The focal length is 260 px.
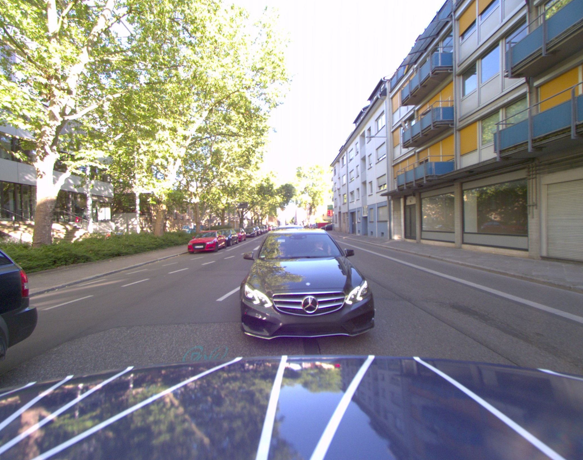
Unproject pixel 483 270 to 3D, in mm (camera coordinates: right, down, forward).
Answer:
(6377, 1328, 8740)

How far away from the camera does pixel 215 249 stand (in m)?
16.1

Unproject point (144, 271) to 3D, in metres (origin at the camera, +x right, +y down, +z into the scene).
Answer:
(-6.11, 1.73, 10.49)

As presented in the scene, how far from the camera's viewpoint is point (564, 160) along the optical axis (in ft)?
26.9

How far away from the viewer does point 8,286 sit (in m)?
2.59

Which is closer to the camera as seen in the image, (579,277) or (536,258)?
(579,277)

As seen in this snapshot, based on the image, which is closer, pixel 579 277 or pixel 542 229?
pixel 579 277

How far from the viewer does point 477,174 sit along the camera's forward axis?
37.8 feet

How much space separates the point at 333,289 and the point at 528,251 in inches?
404

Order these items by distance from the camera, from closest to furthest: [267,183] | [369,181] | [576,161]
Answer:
[576,161] < [369,181] < [267,183]

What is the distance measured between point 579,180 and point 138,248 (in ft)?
62.7

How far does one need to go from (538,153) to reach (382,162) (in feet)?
52.2

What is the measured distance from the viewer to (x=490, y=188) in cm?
1127

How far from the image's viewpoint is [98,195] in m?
28.6

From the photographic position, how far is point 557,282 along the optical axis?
6693 mm

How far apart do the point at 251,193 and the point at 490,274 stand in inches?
1304

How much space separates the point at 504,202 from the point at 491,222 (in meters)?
1.55

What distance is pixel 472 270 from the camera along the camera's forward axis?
9.08 meters

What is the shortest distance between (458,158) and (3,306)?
16030 millimetres

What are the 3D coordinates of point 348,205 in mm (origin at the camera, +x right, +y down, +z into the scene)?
(8067, -3415, 36591)

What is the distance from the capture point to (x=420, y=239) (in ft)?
56.1

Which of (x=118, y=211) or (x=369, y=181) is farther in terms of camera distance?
(x=118, y=211)

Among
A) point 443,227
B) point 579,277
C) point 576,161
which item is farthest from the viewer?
point 443,227
